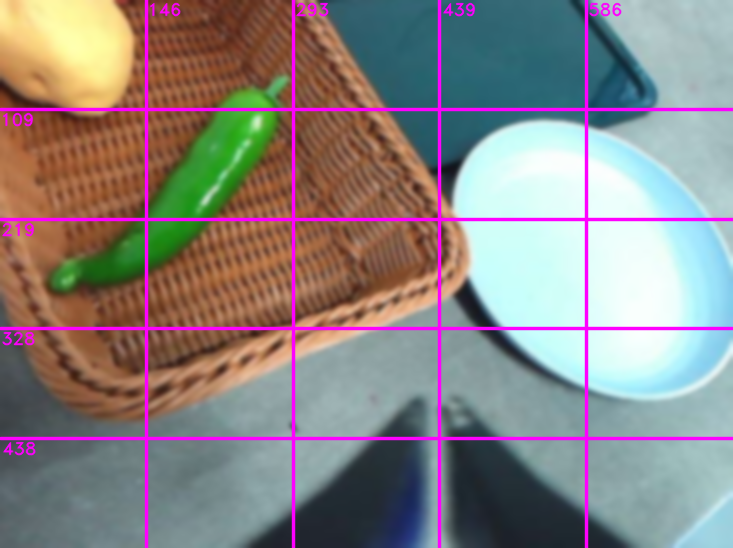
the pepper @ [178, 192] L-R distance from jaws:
124 mm to the left.
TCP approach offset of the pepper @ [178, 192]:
231 mm.
